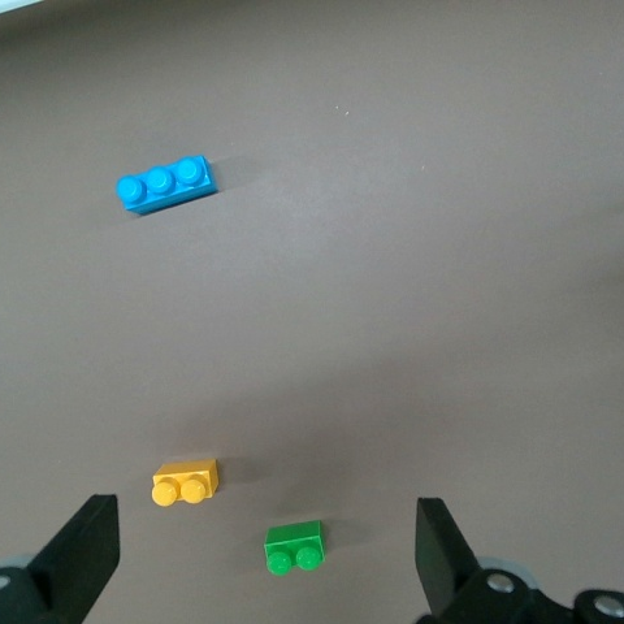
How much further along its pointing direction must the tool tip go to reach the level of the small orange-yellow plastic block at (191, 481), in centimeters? 35.5 centimeters
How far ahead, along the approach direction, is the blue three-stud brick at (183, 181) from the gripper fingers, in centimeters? 37.1 centimeters
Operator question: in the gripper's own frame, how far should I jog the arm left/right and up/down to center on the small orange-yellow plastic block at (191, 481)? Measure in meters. Left by 0.106 meters, then down by 0.142 meters
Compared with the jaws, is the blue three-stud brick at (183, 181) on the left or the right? Left
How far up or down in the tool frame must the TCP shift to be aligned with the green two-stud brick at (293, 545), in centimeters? Down by 21.9 centimeters
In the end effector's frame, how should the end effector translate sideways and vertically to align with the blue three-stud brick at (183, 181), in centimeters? Left by 11.2 centimeters, then up by 17.1 centimeters
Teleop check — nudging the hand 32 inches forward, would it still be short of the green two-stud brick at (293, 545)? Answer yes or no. No
